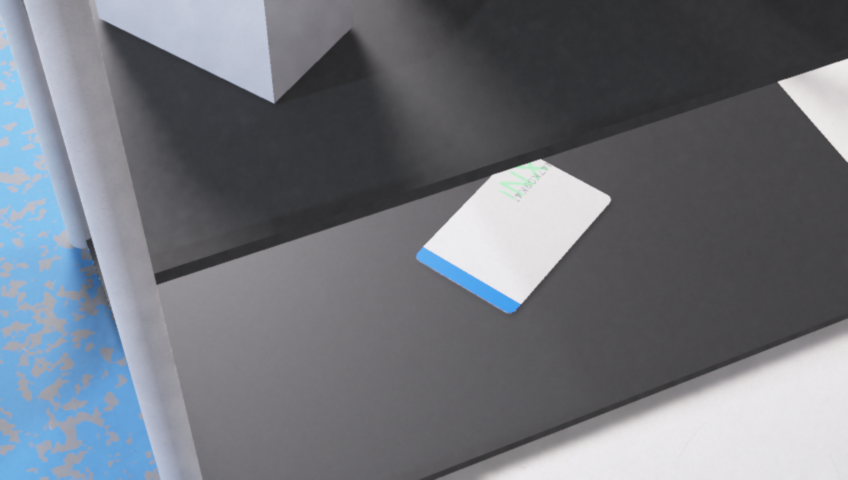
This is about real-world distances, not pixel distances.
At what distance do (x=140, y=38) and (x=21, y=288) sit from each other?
0.676 ft

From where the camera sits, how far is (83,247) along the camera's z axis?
61.3 centimetres

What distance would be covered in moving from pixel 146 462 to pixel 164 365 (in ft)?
0.526

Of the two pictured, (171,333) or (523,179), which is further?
(523,179)

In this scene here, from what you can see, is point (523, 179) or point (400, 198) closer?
point (400, 198)

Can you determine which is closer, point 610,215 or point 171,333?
point 171,333

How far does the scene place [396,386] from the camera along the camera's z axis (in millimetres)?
561

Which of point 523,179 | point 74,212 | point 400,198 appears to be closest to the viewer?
point 400,198

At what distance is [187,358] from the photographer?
0.569 meters

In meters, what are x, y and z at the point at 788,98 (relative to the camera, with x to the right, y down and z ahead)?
(0.186, -0.072, 0.675)

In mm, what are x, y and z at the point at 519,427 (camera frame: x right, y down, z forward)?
(40, 78, 549)

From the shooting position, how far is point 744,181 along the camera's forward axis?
63.8 cm

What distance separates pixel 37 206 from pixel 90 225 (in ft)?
0.986

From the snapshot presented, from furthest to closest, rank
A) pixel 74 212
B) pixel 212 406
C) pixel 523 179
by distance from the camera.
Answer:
1. pixel 523 179
2. pixel 74 212
3. pixel 212 406

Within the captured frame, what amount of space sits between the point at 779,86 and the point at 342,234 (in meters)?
0.243

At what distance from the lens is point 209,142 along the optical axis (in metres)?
0.405

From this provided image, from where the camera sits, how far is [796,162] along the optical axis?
2.121 ft

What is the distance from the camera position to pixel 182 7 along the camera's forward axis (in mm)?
408

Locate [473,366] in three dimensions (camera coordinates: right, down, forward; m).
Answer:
(0.021, 0.054, 0.568)

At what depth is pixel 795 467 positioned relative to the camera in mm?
546

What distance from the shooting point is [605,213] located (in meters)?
0.624

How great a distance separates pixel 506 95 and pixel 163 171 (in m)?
0.110

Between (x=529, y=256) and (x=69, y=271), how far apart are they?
211 mm
